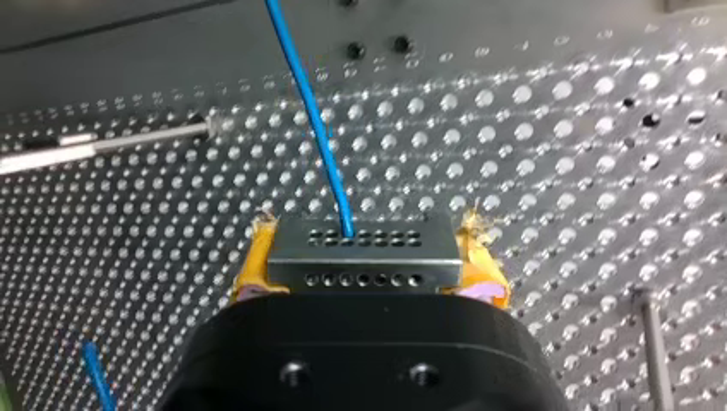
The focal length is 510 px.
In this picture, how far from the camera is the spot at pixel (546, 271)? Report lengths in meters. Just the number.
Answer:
0.301
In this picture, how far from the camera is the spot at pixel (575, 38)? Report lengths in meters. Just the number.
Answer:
0.260
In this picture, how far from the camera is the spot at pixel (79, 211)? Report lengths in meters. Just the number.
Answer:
0.458
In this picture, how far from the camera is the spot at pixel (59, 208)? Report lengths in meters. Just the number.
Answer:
0.467
